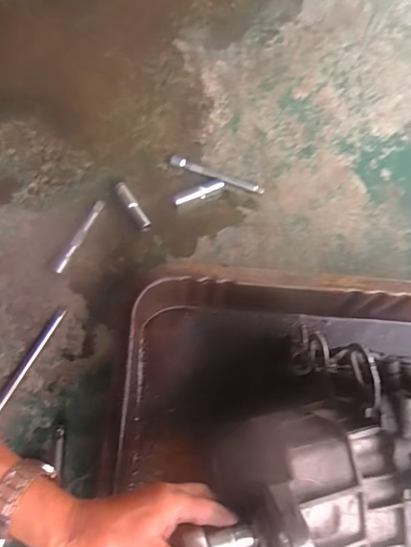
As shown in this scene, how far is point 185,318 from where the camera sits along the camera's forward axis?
597 mm

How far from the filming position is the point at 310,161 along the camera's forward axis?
715 mm

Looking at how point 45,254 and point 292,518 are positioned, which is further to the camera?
point 45,254

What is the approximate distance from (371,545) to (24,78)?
786mm

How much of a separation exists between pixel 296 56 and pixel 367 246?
36.8 cm

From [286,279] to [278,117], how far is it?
13.33 inches

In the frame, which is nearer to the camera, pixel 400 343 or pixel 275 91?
pixel 400 343

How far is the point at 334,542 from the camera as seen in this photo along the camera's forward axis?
355mm

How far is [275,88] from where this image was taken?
2.492 feet

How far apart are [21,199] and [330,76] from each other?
56.0cm

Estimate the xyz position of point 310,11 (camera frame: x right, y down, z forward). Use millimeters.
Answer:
(192, -481, 817)

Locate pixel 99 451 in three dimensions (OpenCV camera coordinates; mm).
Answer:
(-133, 223, 542)

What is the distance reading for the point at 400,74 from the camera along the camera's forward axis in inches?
31.00

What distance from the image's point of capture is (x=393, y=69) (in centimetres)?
79.3

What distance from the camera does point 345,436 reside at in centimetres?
38.5

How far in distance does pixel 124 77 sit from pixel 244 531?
2.275 ft

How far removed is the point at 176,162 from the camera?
2.269 feet

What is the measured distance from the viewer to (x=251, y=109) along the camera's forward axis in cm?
74.3

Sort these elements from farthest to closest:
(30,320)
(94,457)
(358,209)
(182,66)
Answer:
(182,66), (358,209), (30,320), (94,457)

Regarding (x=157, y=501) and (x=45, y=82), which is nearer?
(x=157, y=501)

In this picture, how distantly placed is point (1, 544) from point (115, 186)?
0.486 meters

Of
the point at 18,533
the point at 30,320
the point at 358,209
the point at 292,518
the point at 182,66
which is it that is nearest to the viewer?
the point at 18,533

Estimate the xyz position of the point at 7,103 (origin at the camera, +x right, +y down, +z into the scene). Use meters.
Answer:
(-0.317, -0.271, 0.702)
